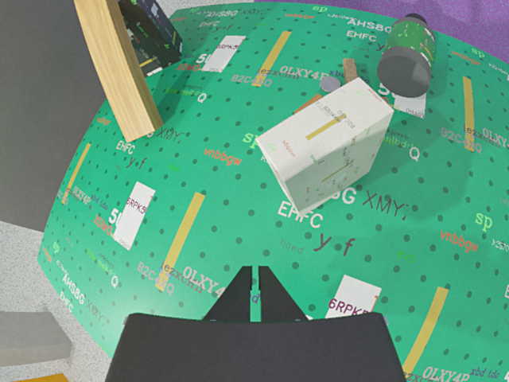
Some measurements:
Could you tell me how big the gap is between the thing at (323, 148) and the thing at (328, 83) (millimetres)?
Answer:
63
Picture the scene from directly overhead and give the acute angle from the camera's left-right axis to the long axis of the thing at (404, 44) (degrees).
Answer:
60
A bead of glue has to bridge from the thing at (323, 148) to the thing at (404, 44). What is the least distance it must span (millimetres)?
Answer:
79
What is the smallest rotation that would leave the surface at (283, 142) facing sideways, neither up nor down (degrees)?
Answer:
90
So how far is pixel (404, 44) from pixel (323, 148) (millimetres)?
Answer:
155
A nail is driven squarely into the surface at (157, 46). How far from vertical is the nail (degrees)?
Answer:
90
